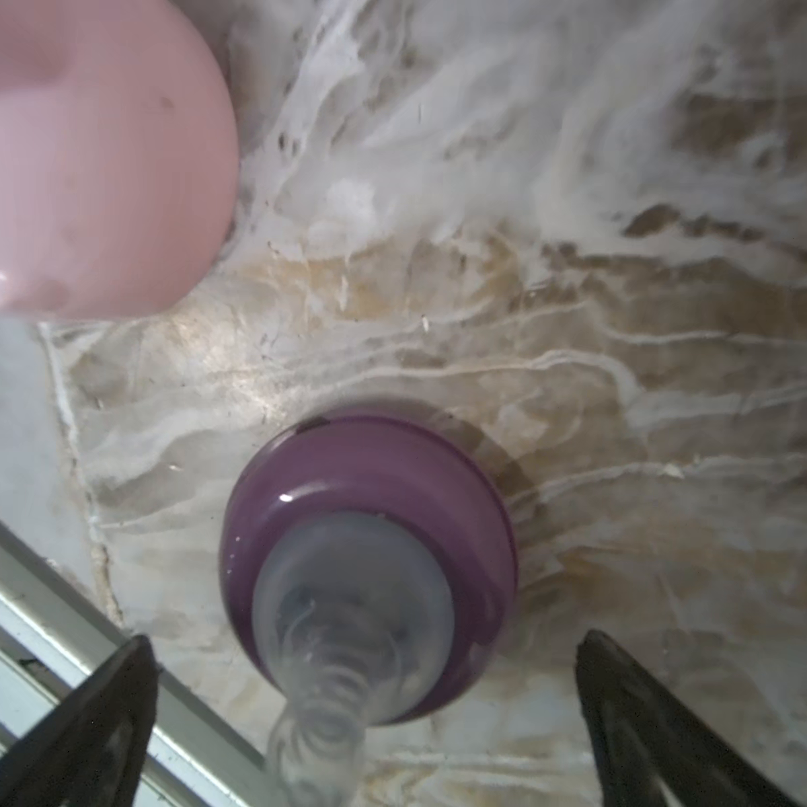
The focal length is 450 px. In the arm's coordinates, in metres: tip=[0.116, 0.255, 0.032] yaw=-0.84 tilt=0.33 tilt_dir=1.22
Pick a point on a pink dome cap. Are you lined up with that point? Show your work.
Pink dome cap: at (11, 160)
Where the gripper would land: (384, 601)
Error right in the picture ≈ -0.046 m
Error up in the picture ≈ 0.085 m
Picture right, in the arm's axes = (cos(yaw), sin(yaw)) = (cos(-0.84), sin(-0.84)) = (0.667, -0.745)
Picture up, in the arm's axes = (-sin(yaw), cos(yaw)) = (0.745, 0.667)
Move = error right × picture right + error up × picture up = -0.046 × (0.667, -0.745) + 0.085 × (0.745, 0.667) = (0.033, 0.091) m
New position = tip + move = (0.116, 0.255) + (0.033, 0.091) = (0.149, 0.346) m
Distance to move = √(0.033² + 0.091²) = 0.097 m
Lined up (within 0.02 m)? 0.097 ≥ 0.02, so no
